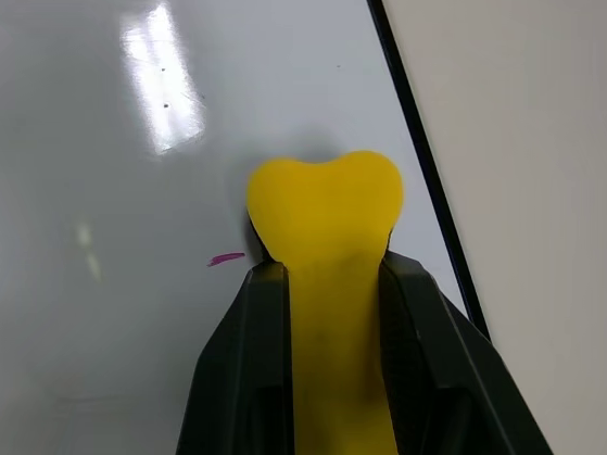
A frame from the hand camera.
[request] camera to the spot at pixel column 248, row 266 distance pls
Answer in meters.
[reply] The camera sees the spot at pixel column 248, row 266 at a depth of 0.111 meters.
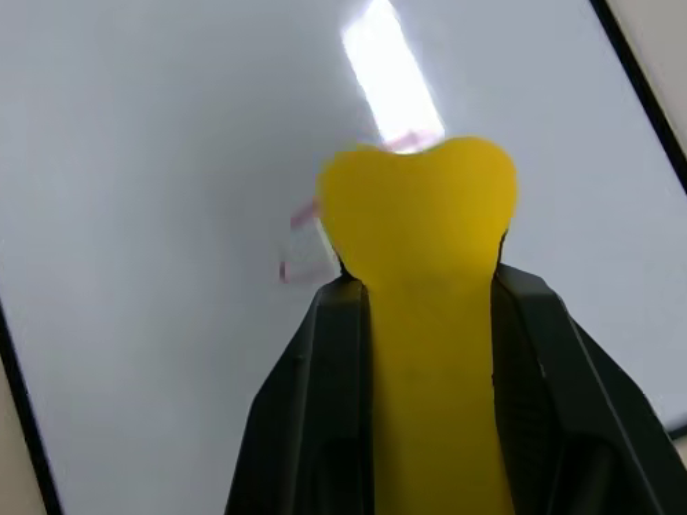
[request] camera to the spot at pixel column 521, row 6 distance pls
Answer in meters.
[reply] The camera sees the spot at pixel column 521, row 6 at a depth of 0.162 meters.
